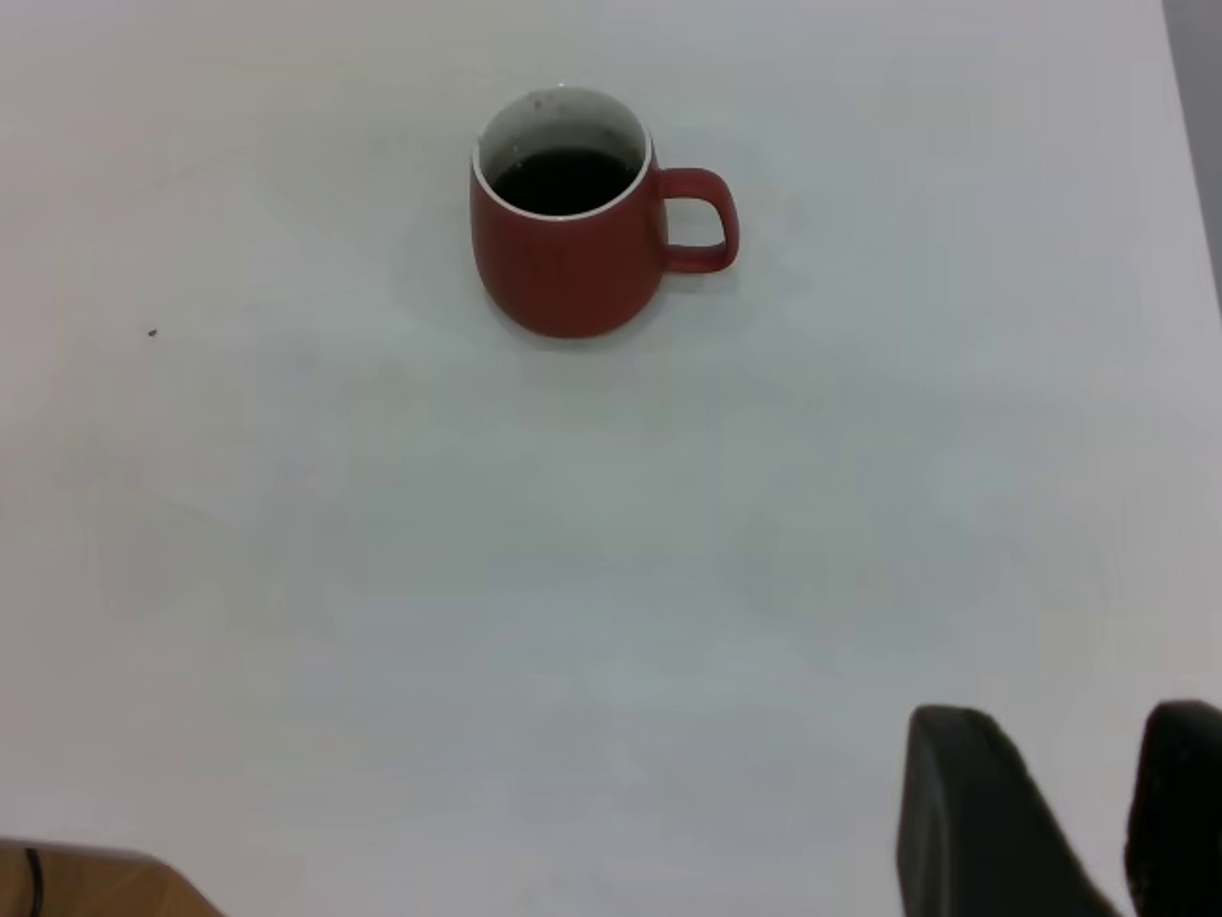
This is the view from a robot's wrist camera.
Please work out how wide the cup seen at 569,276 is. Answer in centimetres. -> About 10.0 centimetres.
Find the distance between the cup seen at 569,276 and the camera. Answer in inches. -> About 21.0 inches.
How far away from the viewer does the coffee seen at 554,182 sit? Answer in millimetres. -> About 559 millimetres.
